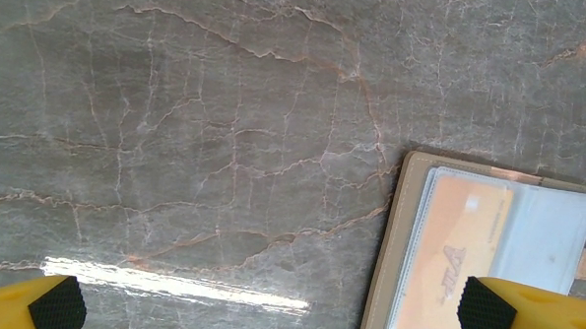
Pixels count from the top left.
Question: What distance is the orange card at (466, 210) from the robot's fingertips?
Answer: 0.148 m

